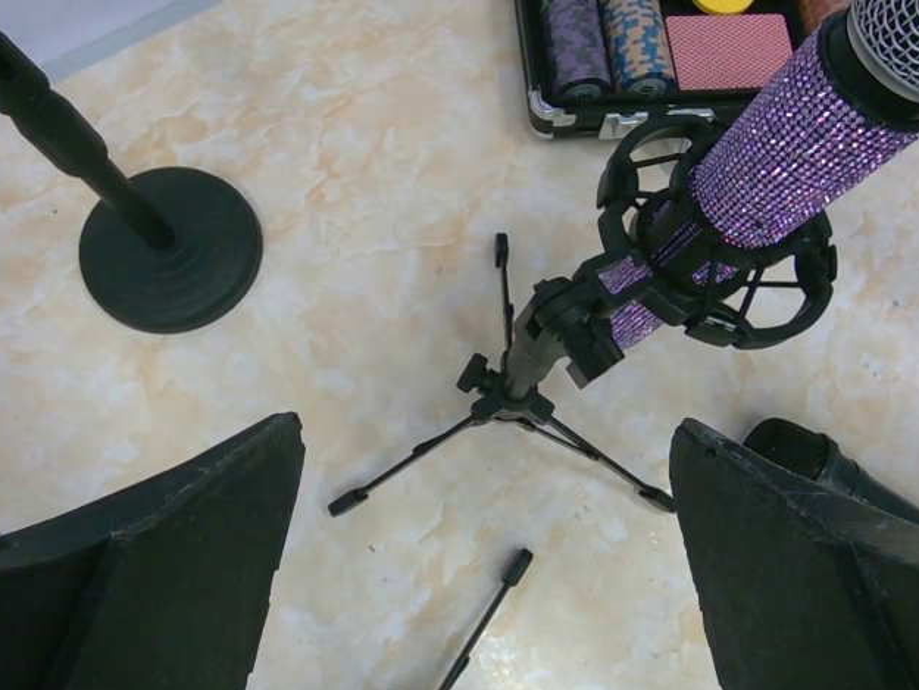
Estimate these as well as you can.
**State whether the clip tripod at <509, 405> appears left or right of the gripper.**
Right, I think.

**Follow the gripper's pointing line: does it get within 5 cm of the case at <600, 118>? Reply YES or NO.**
NO

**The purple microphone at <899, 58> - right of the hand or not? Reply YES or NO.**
YES

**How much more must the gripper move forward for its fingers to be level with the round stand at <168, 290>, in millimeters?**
Approx. 194 mm.

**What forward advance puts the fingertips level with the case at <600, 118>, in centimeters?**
I'd say 30.1 cm.

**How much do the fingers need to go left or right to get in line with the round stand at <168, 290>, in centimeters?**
18.8 cm to the left to line up with the round stand at <168, 290>.

